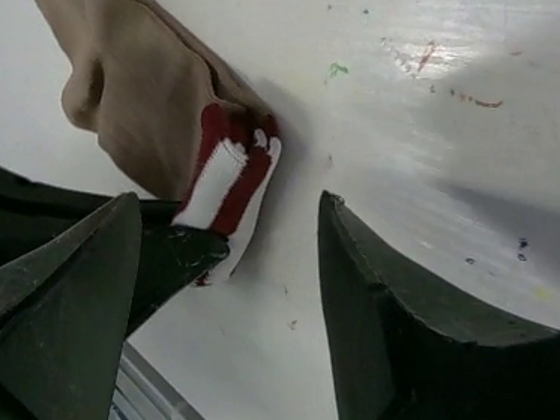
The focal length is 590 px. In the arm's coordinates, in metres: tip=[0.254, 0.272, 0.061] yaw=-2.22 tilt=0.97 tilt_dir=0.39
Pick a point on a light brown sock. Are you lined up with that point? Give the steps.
Light brown sock: at (164, 102)
Spot straight below the gripper: (358, 157)
Error right in the picture ≈ -0.100 m
Error up in the picture ≈ -0.012 m, ignoring height (the point only appears above the landing spot because of the viewpoint)
Picture right, in the arm's axes = (cos(yaw), sin(yaw)) = (cos(-2.22), sin(-2.22)) = (-0.605, -0.797)
Picture up, in the arm's axes = (-sin(yaw), cos(yaw)) = (0.797, -0.605)
Move = error right · picture right + error up · picture up = -0.100 · (-0.605, -0.797) + (-0.012) · (0.797, -0.605) = (0.051, 0.087) m
Target = tip + move = (0.254, 0.272) + (0.051, 0.087) = (0.305, 0.359) m
Length of the move = √(0.051² + 0.087²) = 0.101 m
Lined up (within 0.02 m)? 0.101 ≥ 0.02, so no
